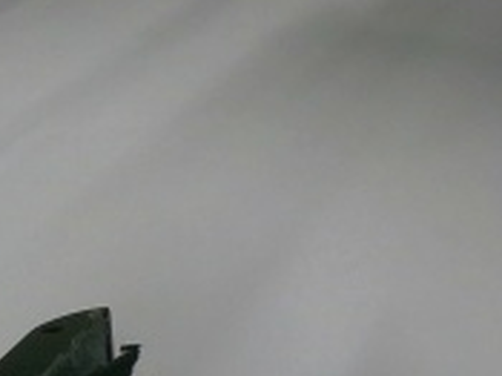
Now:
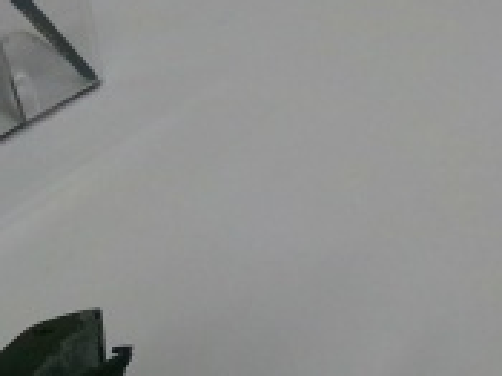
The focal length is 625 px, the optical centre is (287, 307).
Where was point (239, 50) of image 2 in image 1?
[77, 74]
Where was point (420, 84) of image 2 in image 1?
[272, 94]
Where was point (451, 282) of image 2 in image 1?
[308, 312]
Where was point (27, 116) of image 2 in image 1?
out of view
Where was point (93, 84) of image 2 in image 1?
out of view
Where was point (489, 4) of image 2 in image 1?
out of view
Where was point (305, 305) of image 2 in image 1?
[155, 358]
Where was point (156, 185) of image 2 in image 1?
out of view
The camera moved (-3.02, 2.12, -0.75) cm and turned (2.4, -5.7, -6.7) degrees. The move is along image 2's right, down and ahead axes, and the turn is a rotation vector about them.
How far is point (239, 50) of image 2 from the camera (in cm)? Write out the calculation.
Same point in image 1: (77, 74)
Lens distortion: small
With the camera's turn undone = (77, 74) rotated by (-2.4, 5.7, 6.7) degrees = (172, 90)
Shift in x = 172 - 239 = -67 px
Pixels from centre = 172 - 287 = -115 px
Depth = (focal length × move right - pixels from centre × move ahead) / shift = (625 × (-3.02) - (-115) × (-0.75)) / (-67) = (-1887.5 - 86.25) / (-67) = -1973.75 / (-67) = 29.5 cm
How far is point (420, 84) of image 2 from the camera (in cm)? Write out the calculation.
Same point in image 1: (272, 94)
Lens distortion: small
With the camera's turn undone = (272, 94) rotated by (-2.4, 5.7, 6.7) degrees = (357, 125)
Shift in x = 357 - 420 = -63 px
Pixels from centre = 357 - 287 = 70 px
Depth = (focal length × move right - pixels from centre × move ahead) / shift = (625 × (-3.02) - 70 × (-0.75)) / (-63) = (-1887.5 - (-52.5)) / (-63) = -1835 / (-63) = 29.1 cm
